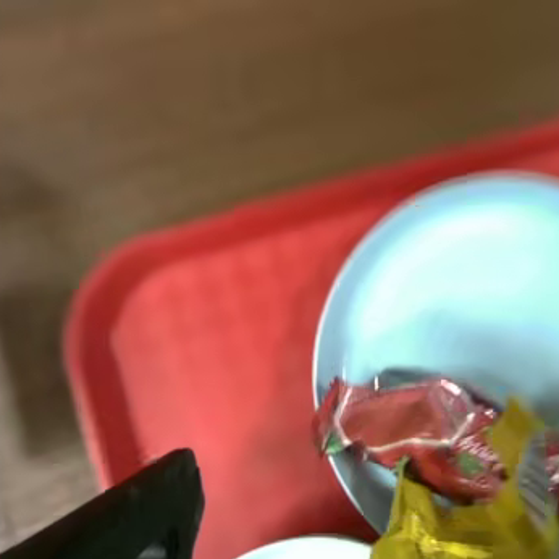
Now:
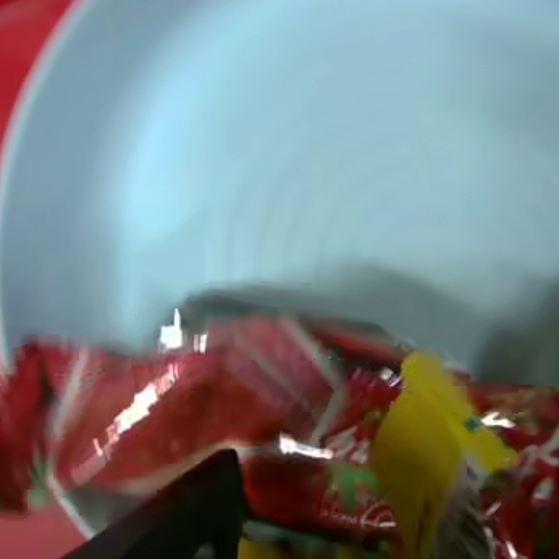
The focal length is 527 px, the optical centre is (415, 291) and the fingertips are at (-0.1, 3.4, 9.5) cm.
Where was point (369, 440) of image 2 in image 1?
[480, 442]
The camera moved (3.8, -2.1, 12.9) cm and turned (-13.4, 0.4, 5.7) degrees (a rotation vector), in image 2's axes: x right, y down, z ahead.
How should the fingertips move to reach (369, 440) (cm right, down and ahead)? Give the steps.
In image 1: (480, 442)
Lens distortion: small
Corrected for the turn = (480, 442) rotated by (13.4, -0.4, -5.7) degrees = (482, 308)
Parallax in y = 308 - 440 = -132 px
Pixels from centre = 308 - 291 = 17 px
Depth = (focal length * move down - pixels from centre * move ahead) / parallax = (527 * (-2.1) - 17 * 12.9) / (-132) = (-1106.7 - 219.3) / (-132) = -1326 / (-132) = 10.0 cm
Right of the camera = (x - centre x) * depth / focal length = (369 - 415) * 10.0 / 527 = -0.9 cm
Down from the camera = (y - centre y) * depth / focal length = (440 - 291) * 10.0 / 527 = 2.8 cm
Offset = (right, down, depth) - fingertips = (-0.9, 2.8, 10.0) - (-0.1, 3.4, 9.5) = (-0.8, -0.6, 0.5) cm
Between the fingers? maybe
